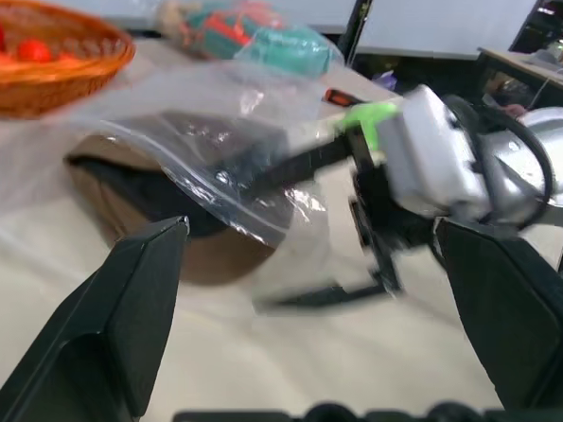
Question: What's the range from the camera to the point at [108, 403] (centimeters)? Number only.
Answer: 6.5

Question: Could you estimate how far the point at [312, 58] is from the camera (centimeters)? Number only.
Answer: 66.0

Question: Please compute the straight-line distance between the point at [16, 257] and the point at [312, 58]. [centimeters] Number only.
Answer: 55.6

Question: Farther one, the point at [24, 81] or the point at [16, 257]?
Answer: point at [24, 81]

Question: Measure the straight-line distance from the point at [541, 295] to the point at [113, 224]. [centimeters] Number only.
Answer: 29.9

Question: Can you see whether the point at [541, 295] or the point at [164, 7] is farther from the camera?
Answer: point at [164, 7]

